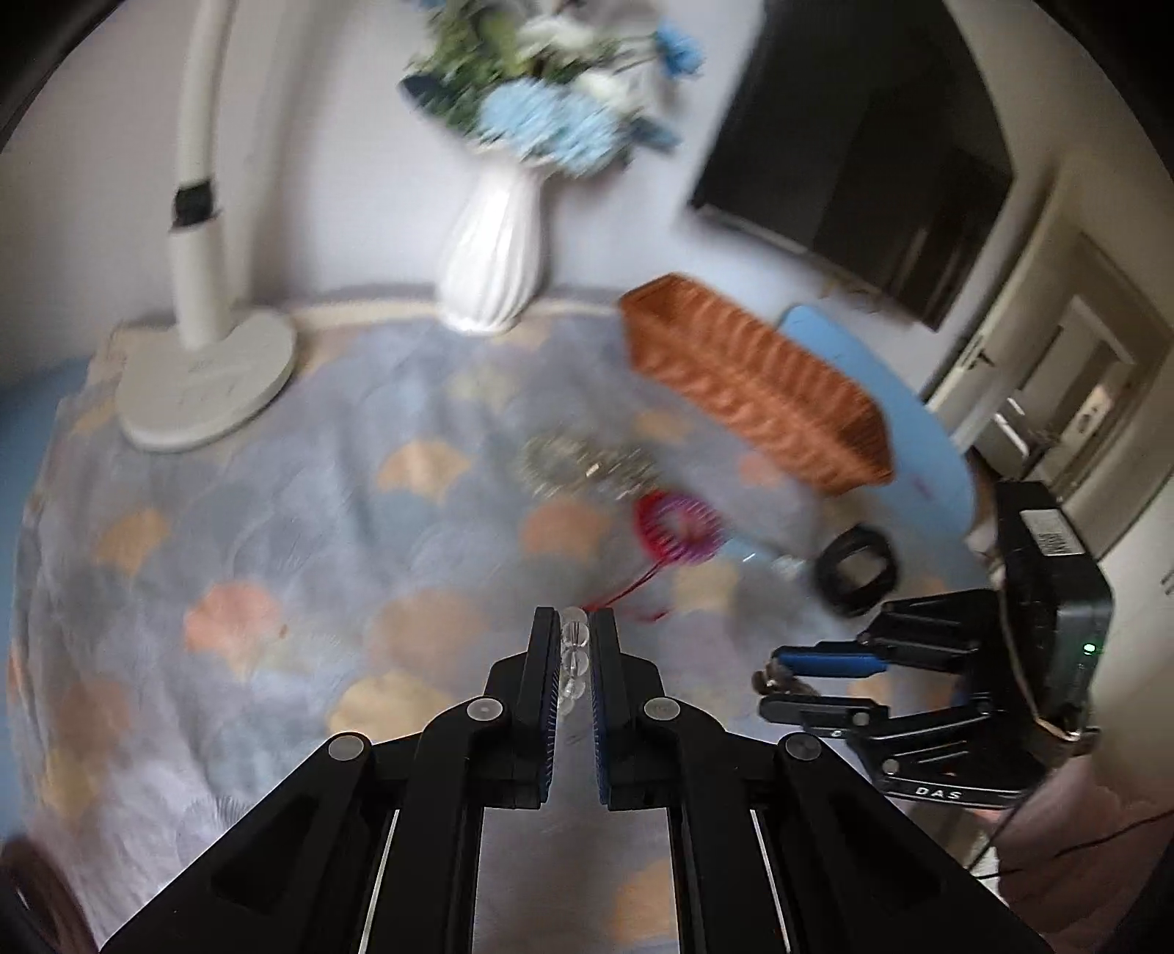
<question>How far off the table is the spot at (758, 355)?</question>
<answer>around 2.9 cm</answer>
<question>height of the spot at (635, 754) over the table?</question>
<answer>around 12.9 cm</answer>
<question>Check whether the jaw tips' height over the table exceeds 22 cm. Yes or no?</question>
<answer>no</answer>
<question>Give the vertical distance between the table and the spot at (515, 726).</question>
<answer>around 12.3 cm</answer>
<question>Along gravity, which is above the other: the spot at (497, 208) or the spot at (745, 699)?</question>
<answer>the spot at (497, 208)</answer>
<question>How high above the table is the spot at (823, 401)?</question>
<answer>around 2.7 cm</answer>
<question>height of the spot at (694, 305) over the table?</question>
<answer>around 4.2 cm</answer>
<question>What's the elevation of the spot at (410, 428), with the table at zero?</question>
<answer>around 0.0 cm</answer>
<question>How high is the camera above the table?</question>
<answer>around 20.4 cm</answer>
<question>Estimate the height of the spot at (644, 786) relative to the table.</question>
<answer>around 13.1 cm</answer>
